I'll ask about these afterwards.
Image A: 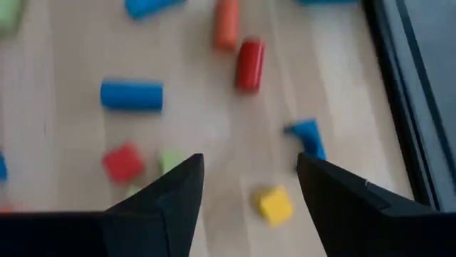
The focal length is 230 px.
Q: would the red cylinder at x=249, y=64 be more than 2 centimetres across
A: yep
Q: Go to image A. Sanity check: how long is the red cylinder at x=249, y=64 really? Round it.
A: 7 centimetres
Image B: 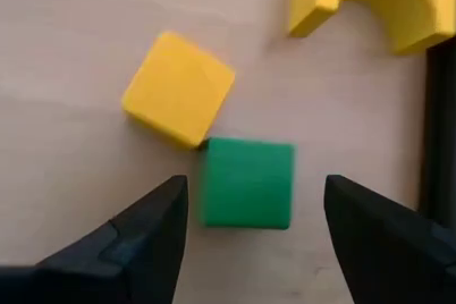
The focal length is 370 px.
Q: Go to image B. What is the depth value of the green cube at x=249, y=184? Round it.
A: 13 centimetres
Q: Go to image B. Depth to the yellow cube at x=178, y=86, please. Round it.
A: 13 centimetres
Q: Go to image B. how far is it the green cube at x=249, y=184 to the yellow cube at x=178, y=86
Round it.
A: 4 centimetres
